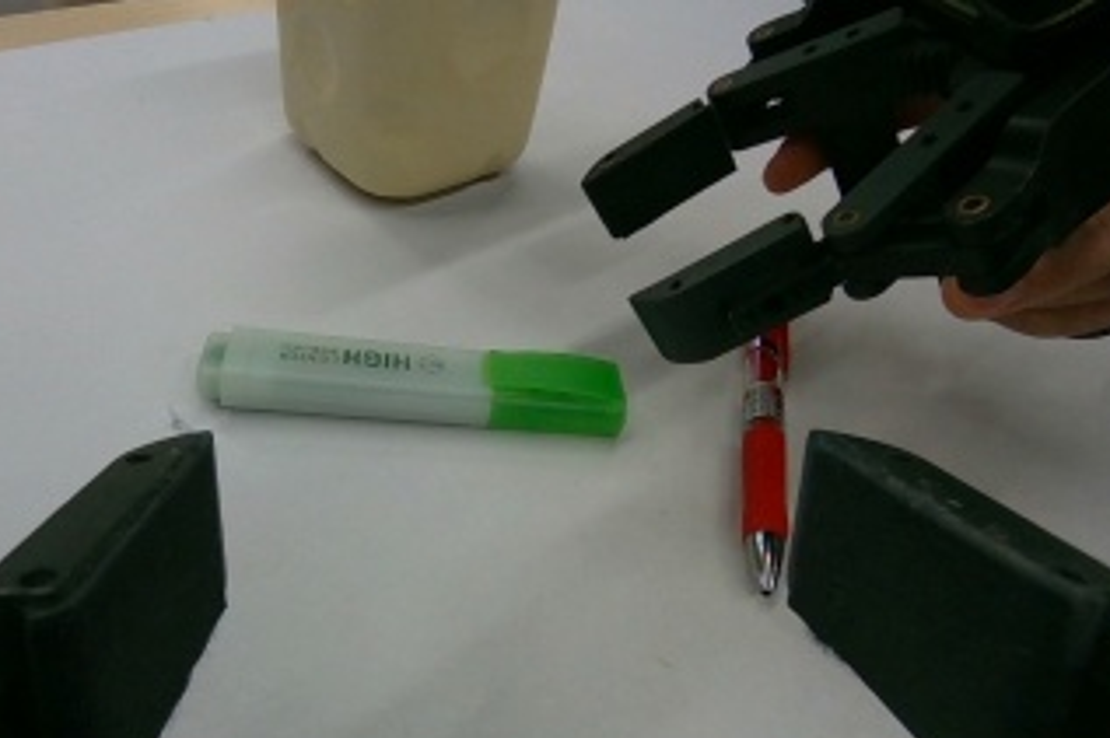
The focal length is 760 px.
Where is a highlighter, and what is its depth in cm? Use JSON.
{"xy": [271, 372], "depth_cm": 21.0}
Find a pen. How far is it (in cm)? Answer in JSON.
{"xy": [761, 543], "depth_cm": 19.4}
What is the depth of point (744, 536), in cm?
19.9
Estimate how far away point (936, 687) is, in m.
0.077
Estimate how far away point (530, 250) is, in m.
0.290
